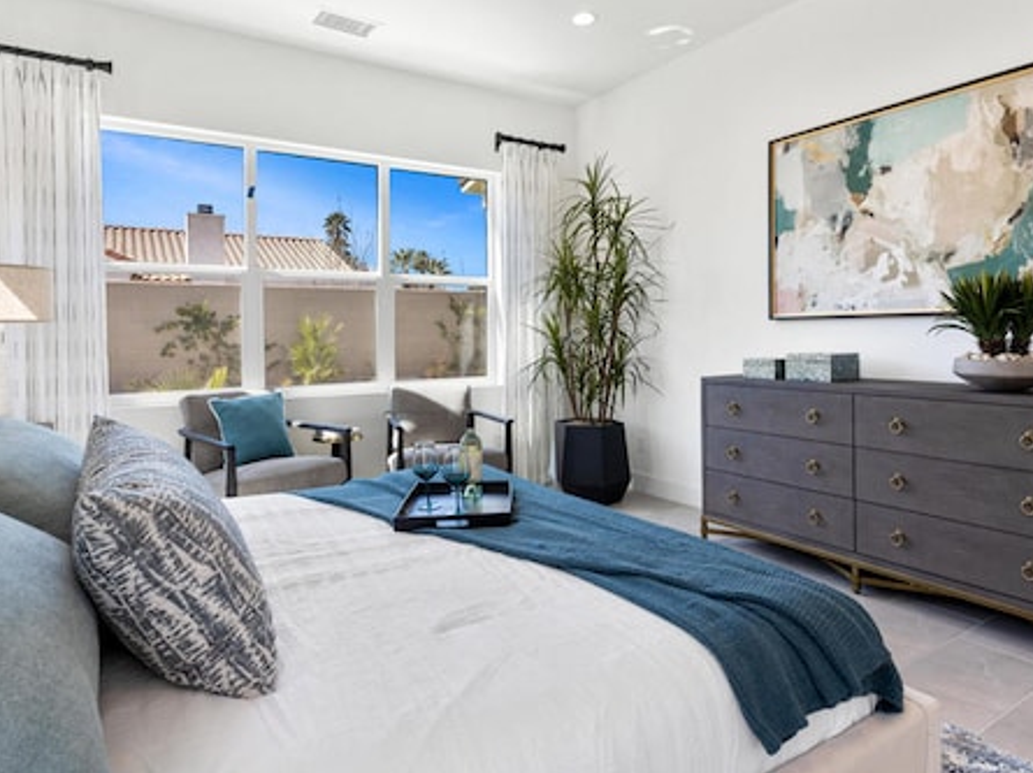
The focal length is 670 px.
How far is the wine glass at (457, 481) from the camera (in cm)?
214.8
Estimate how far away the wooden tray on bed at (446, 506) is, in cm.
197.4
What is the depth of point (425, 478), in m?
2.297
